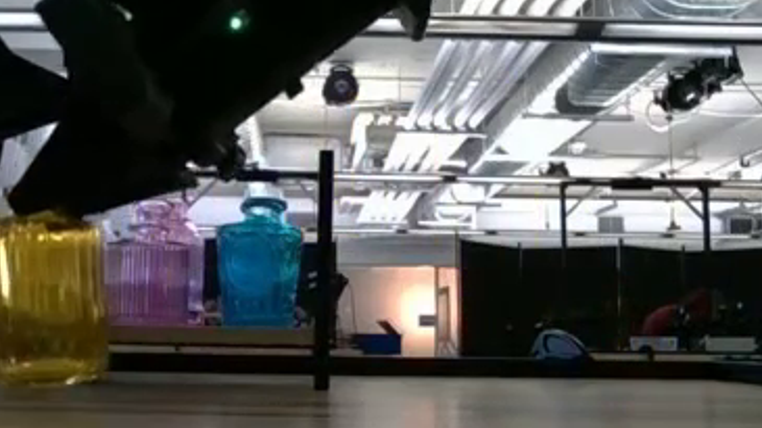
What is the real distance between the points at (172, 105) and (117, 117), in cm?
2.6
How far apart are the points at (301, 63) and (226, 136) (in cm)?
5.2
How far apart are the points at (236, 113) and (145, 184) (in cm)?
6.7
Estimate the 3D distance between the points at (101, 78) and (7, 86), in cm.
22.6
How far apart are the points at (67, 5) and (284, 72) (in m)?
0.102
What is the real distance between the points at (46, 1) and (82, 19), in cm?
1.5
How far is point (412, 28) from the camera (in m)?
0.327
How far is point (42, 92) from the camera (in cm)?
43.6
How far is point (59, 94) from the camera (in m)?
0.441
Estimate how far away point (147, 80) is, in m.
0.243
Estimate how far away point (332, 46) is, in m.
0.324
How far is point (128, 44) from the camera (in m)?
0.242
